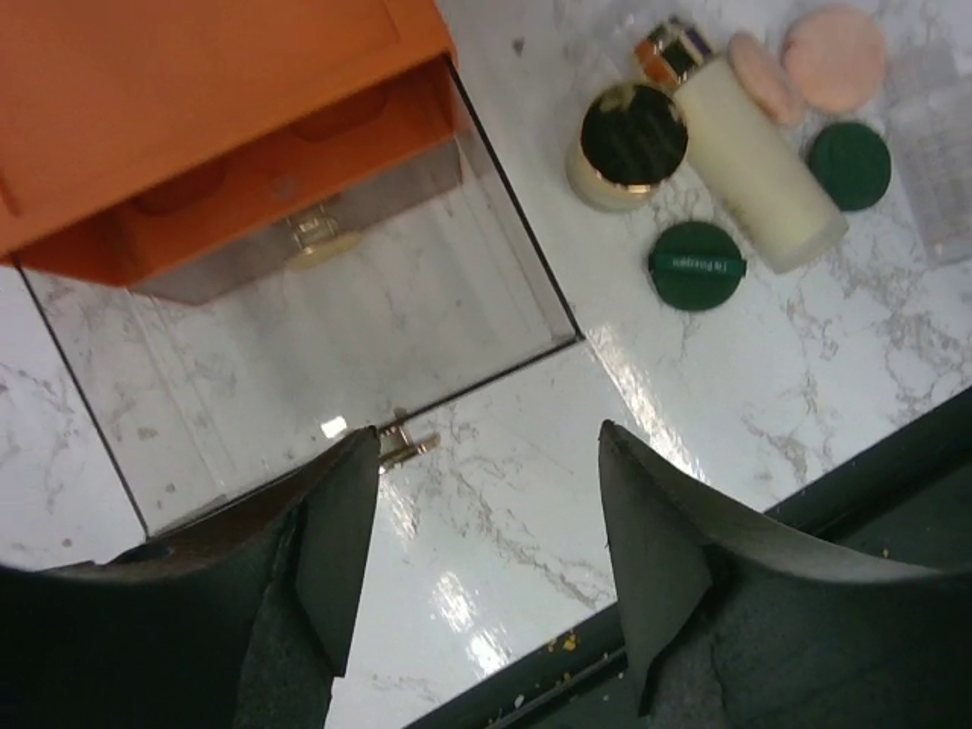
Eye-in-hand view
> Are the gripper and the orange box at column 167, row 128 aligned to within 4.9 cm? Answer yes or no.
No
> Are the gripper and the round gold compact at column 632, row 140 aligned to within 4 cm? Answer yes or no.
No
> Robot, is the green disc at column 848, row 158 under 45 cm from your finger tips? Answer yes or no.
Yes
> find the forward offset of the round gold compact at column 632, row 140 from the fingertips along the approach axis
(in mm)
190 mm from the fingertips.
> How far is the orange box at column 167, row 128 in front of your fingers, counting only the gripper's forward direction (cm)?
About 9.8 cm along the axis.
